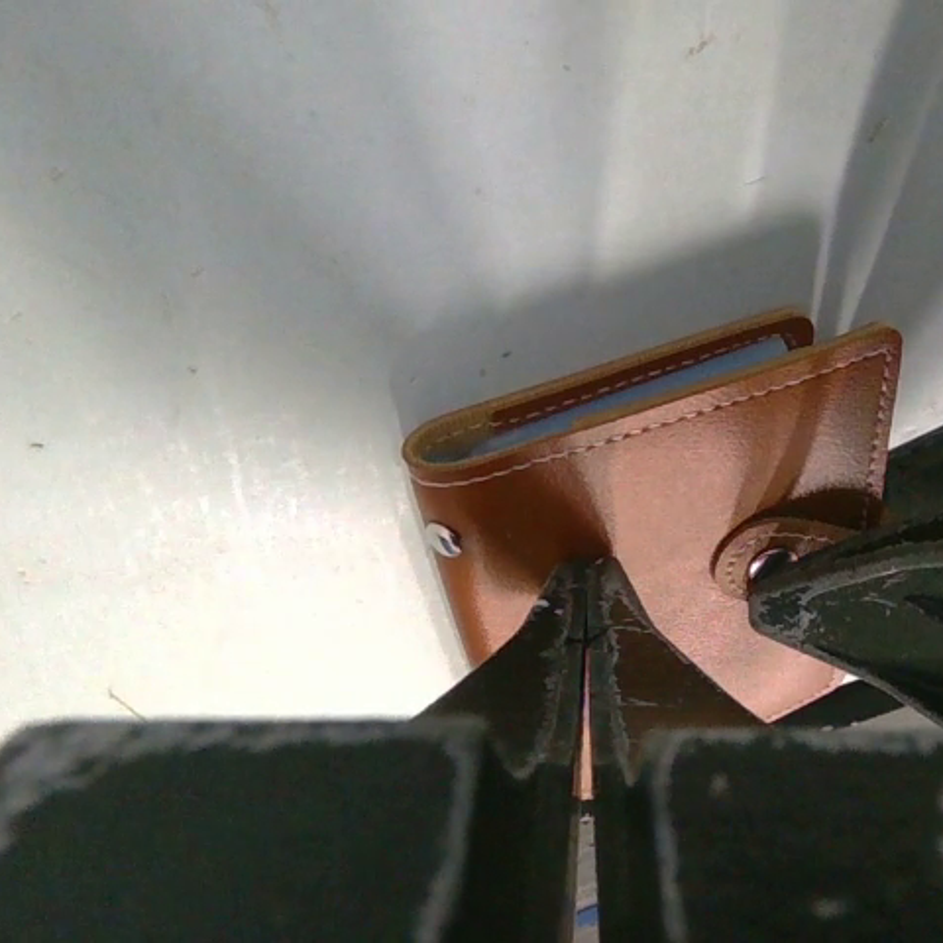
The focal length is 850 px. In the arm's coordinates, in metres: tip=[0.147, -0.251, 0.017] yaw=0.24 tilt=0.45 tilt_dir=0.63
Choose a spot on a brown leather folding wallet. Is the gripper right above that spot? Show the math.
Brown leather folding wallet: at (692, 460)
Going straight down, the gripper lands at: (562, 537)
Gap right in the image ~ 0.020 m
Gap up in the image ~ 0.021 m
Image right, in the arm's axes = (cos(yaw), sin(yaw)) = (cos(0.24), sin(0.24)) = (0.971, 0.238)
Image up, in the arm's axes = (-sin(yaw), cos(yaw)) = (-0.238, 0.971)
Move = gap right * image right + gap up * image up = 0.020 * (0.971, 0.238) + 0.021 * (-0.238, 0.971) = (0.014, 0.025) m
New position = tip + move = (0.147, -0.251) + (0.014, 0.025) = (0.161, -0.226) m
Length of the move = sqrt(0.014**2 + 0.025**2) = 0.029 m
Lined up (within 0.02 m)? 0.029 >= 0.02, so no
